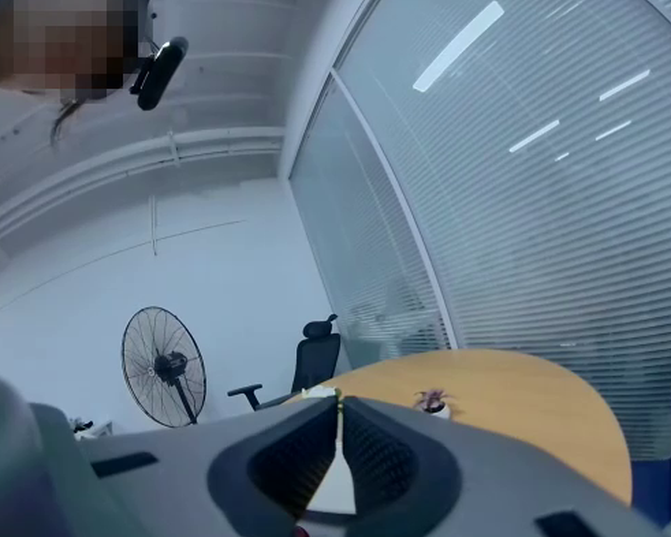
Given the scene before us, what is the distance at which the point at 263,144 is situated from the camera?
185.5cm

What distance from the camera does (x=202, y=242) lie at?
1720 millimetres

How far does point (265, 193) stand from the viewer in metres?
2.077

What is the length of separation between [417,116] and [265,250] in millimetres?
1575

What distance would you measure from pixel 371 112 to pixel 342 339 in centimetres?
160.5

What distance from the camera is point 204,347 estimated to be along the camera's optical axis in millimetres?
1462

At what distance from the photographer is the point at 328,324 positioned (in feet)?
4.552

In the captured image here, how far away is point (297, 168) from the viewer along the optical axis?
176.3 cm

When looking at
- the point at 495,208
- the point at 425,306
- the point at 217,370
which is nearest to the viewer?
the point at 495,208

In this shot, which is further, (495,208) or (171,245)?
(171,245)

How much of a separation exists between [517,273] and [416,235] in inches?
16.03

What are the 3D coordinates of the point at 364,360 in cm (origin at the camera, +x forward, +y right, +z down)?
(146.2, 21.7, 69.5)

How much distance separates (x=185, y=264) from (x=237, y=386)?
1133mm

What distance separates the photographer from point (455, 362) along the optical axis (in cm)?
61.9

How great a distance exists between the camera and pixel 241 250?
71.05 inches

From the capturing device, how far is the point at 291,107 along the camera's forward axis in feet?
5.185

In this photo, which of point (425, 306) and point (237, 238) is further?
point (237, 238)

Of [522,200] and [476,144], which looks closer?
[522,200]

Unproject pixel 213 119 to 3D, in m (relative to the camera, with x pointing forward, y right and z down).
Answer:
(1.908, -1.348, -1.686)

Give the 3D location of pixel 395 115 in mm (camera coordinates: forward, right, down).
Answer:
(781, 249, -669)

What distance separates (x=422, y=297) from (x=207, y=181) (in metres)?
2.279

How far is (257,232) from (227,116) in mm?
1468

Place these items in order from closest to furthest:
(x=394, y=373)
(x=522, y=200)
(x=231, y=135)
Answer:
(x=522, y=200) → (x=394, y=373) → (x=231, y=135)
